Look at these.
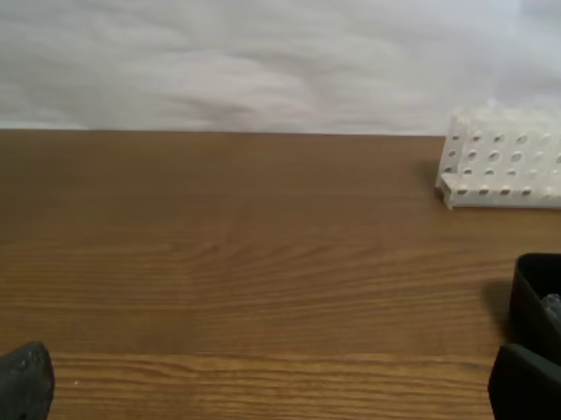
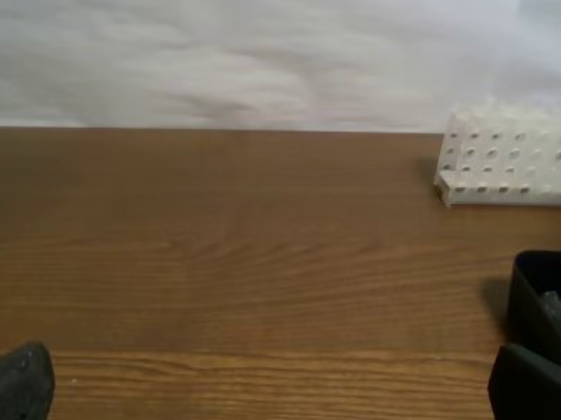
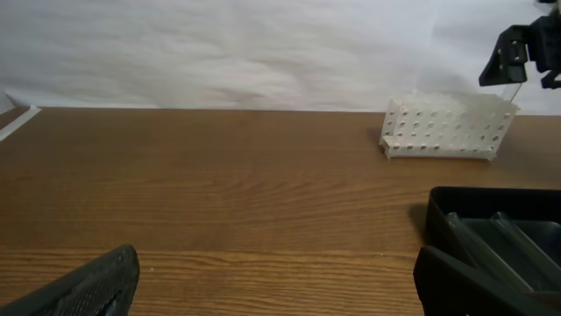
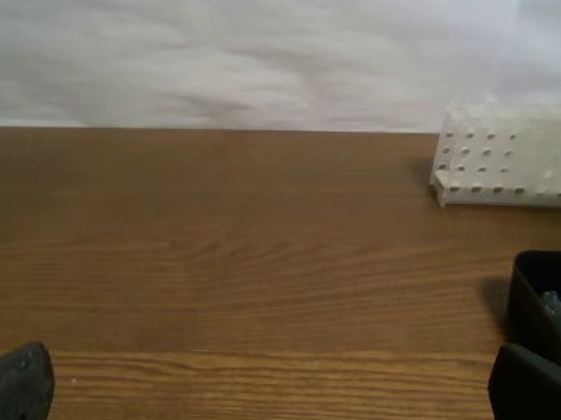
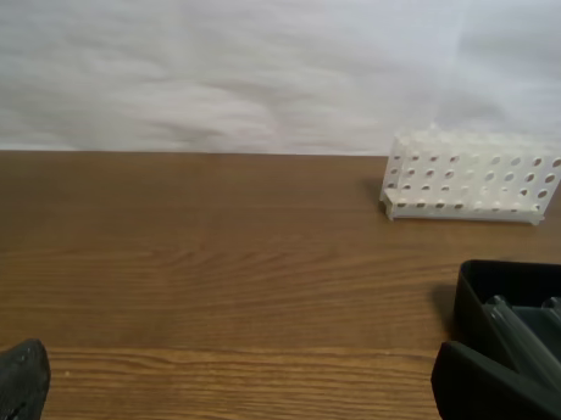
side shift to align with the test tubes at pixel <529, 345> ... 21.3 centimeters right
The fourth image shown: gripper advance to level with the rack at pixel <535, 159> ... 36.4 centimeters
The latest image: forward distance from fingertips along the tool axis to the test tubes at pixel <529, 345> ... 16.9 centimeters
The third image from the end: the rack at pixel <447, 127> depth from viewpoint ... 44.2 centimeters
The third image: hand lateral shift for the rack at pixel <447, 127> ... 24.8 centimeters right
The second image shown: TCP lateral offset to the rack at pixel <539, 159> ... 24.6 centimeters right
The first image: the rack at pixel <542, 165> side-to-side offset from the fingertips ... 24.9 centimeters right
